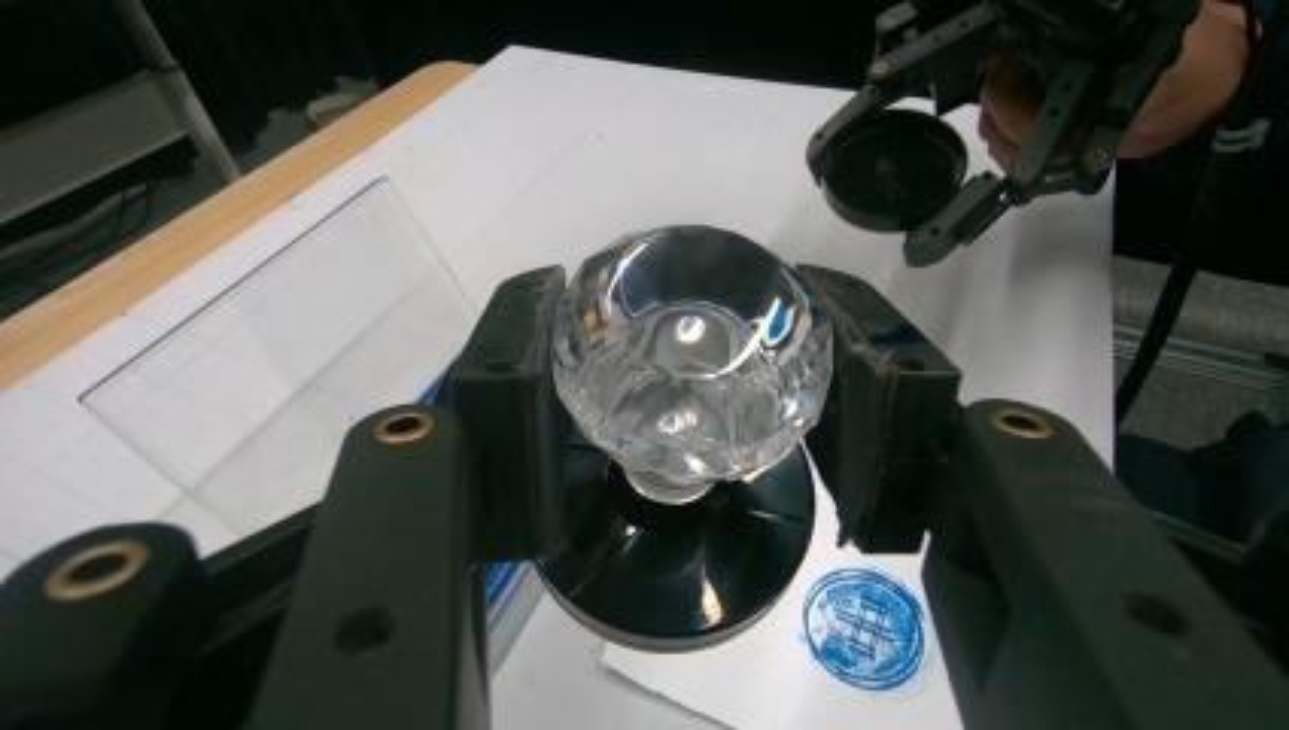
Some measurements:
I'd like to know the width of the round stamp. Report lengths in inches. roughly 1.5 inches
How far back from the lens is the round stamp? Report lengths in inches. roughly 9.0 inches
